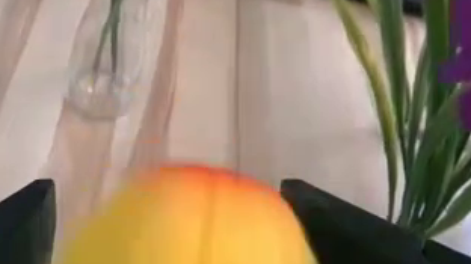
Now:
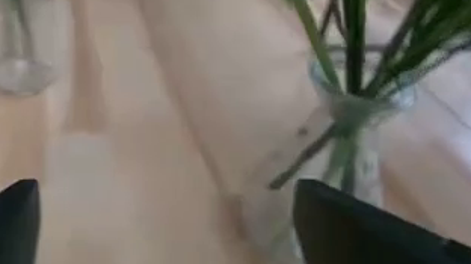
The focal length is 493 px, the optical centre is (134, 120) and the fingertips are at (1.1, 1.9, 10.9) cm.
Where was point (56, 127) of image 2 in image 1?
[118, 163]
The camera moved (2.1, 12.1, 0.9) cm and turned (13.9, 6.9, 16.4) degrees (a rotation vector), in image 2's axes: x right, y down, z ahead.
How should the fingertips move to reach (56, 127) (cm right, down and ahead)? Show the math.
Same point in image 1: (118, 163)
Lens distortion: small
Without the rotation = (118, 163) rotated by (-13.9, -6.9, -16.4) degrees = (88, 300)
Disparity in y = 300 - 127 = 173 px
Pixels from centre = 300 - 120 = 180 px
Depth = (focal length × move down - pixels from centre × move ahead) / disparity = (493 × 12.1 - 180 × 0.9) / 173 = (5965.3 - 162) / 173 = 5803.3 / 173 = 33.5 cm
Right of the camera = (x - centre x) × depth / focal length = (56 - 134) × 33.5 / 493 = -5.3 cm
Down from the camera = (y - centre y) × depth / focal length = (127 - 120) × 33.5 / 493 = 0.5 cm
Offset = (right, down, depth) - fingertips = (-5.3, 0.5, 33.5) - (1.1, 1.9, 10.9) = (-6.4, -1.4, 22.6) cm
Between the fingers? no
